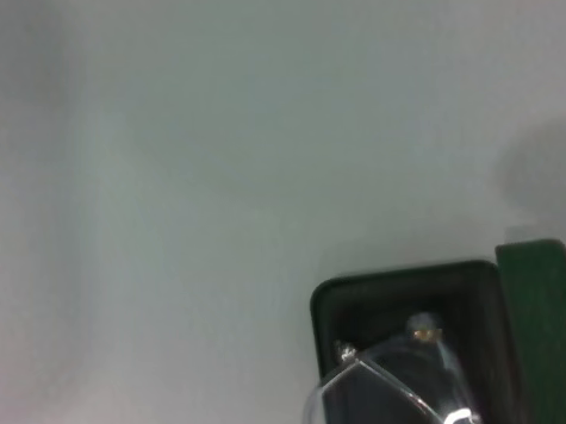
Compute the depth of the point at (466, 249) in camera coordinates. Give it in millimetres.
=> Approximately 270 mm.
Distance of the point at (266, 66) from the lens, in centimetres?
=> The camera is 28.2 cm from the point at (266, 66).
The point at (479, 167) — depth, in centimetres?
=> Maybe 27.5 cm.
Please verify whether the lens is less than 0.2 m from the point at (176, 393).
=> nope
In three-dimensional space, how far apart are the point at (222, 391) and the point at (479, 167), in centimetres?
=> Around 12.7 cm, point to point.
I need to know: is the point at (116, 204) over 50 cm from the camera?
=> nope
